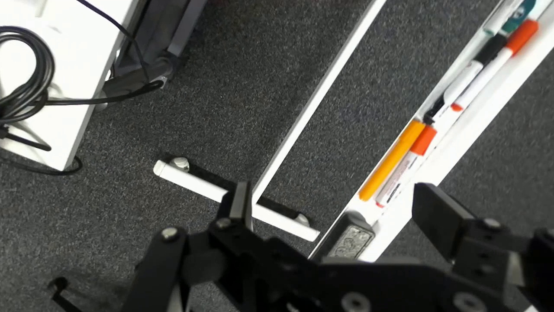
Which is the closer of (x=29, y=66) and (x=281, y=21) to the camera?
(x=29, y=66)

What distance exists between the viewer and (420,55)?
3.842 ft

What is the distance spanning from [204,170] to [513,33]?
1.068 metres

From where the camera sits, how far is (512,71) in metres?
0.388

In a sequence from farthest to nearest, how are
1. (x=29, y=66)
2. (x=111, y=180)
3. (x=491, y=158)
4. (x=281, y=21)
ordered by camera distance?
1. (x=491, y=158)
2. (x=111, y=180)
3. (x=281, y=21)
4. (x=29, y=66)

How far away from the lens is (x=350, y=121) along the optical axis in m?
1.239

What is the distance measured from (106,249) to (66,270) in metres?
0.213

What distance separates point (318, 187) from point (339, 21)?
686 millimetres

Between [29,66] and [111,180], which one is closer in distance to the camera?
[29,66]

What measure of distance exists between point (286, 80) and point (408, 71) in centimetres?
49.4

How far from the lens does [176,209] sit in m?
1.294

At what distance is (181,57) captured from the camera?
1.069 metres

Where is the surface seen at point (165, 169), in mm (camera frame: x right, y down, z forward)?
(-403, 53, 1121)

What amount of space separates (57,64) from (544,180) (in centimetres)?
197.8

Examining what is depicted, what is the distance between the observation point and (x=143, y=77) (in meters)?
0.616

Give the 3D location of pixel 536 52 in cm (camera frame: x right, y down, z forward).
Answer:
(33.9, -13.3, 38.2)

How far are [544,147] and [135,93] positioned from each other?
5.785 ft

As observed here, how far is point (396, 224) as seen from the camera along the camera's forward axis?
45.6cm

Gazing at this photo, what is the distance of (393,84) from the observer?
1201 millimetres

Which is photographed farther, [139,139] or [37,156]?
[139,139]

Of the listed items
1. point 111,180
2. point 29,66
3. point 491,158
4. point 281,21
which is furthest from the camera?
point 491,158

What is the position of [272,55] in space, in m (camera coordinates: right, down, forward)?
(0.000, -0.374, 1.103)

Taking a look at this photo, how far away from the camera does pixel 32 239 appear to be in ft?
4.137
